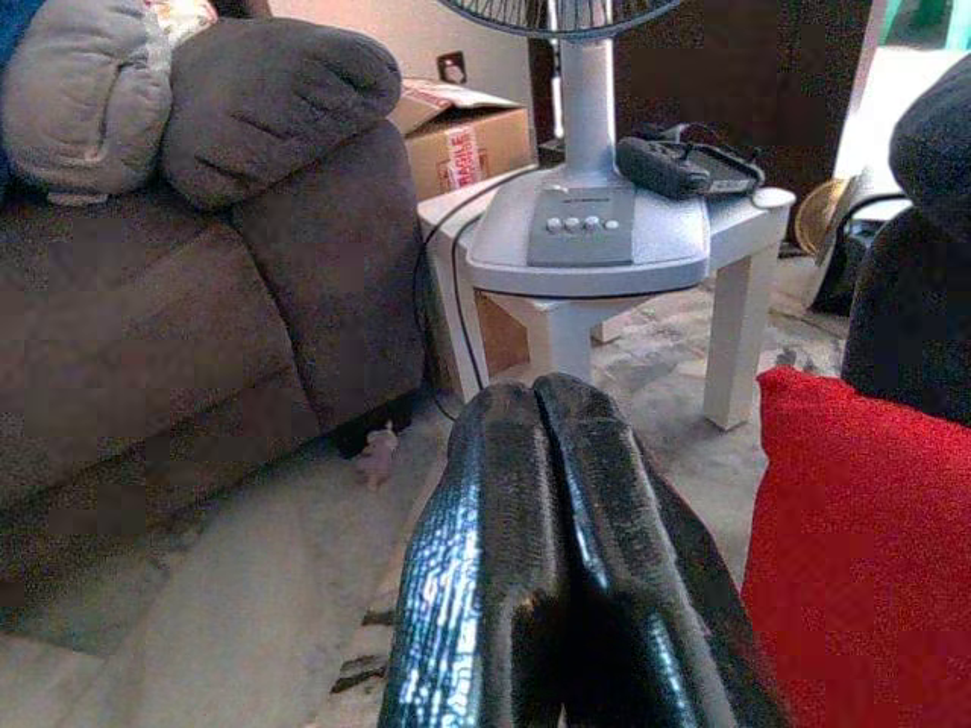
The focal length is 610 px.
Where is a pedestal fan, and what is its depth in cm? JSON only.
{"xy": [571, 231], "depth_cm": 56.1}
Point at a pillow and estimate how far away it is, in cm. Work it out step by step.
Position in the image: (270, 91)
Edge pixels: (162, 152), (363, 35)
Size in pixels = √((363 - 162)² + (152 - 35)²) = 233 px
Actual size ≈ 23.8 cm
Depth = focal length · actual size / size in pixels = 610 · 23.8 / 233 = 62.3 cm
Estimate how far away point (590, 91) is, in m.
0.59
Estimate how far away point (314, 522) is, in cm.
82.7
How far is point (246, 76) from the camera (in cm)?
60.4
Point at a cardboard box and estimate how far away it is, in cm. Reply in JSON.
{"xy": [466, 137], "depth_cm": 84.3}
